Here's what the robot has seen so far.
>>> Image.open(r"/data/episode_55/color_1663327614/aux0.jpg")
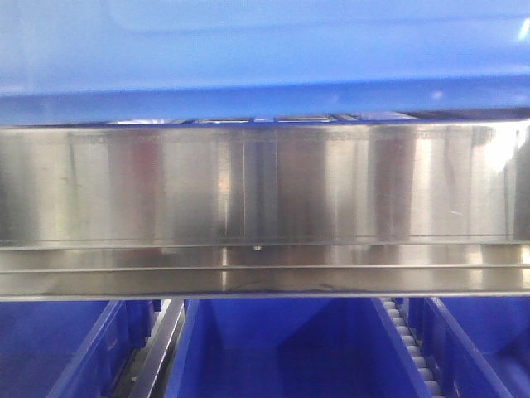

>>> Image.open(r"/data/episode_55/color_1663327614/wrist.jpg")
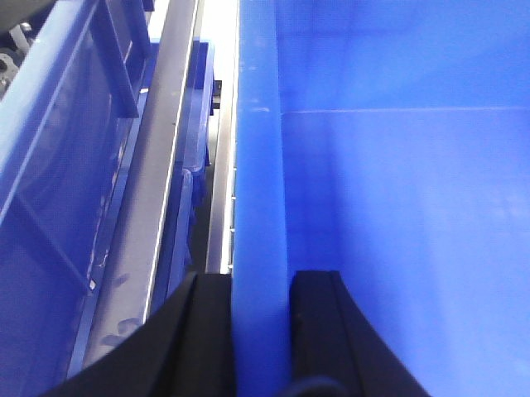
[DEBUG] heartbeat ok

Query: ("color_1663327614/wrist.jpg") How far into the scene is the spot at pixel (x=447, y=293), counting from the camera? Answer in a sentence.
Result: The distance from the camera to the spot at pixel (x=447, y=293) comes out to 27.1 cm.
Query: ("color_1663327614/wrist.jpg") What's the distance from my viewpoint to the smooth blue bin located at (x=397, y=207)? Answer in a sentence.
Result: The distance from the camera to the smooth blue bin located at (x=397, y=207) comes out to 29.8 cm.
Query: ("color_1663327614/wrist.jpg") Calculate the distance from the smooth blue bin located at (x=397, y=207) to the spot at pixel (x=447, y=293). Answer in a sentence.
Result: The smooth blue bin located at (x=397, y=207) and the spot at pixel (x=447, y=293) sit about 6.4 cm from each other.
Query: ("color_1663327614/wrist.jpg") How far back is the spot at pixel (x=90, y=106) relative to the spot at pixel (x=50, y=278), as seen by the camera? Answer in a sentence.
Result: The offset in depth of the spot at pixel (x=90, y=106) relative to the spot at pixel (x=50, y=278) is 4.8 cm.
